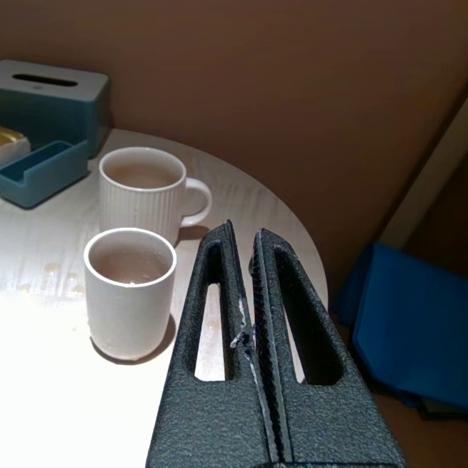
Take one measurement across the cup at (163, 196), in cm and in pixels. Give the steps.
True size ≈ 12.9 cm
Endpoints: (99, 183), (211, 206)
Apparent size = sqrt((211 - 99)^2 + (206 - 183)^2) = 114 px
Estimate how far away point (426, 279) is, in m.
0.833
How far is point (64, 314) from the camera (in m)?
0.450
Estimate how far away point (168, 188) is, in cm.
46.3
